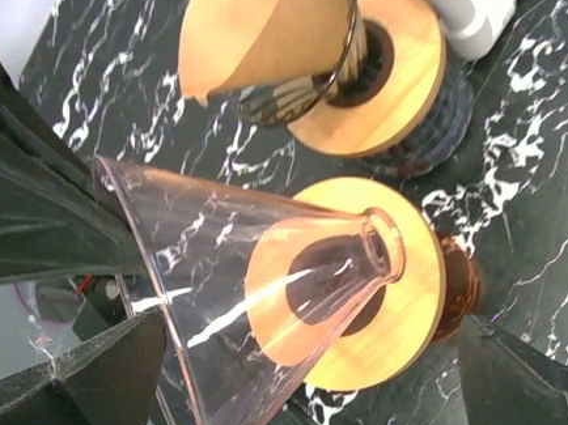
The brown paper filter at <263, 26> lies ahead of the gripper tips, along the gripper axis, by 17.3 cm.
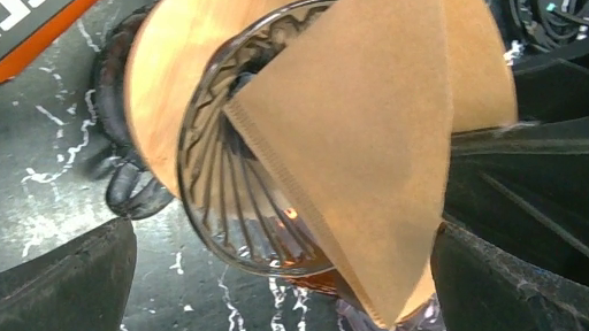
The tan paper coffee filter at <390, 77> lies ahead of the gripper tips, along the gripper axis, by 2.6 cm.
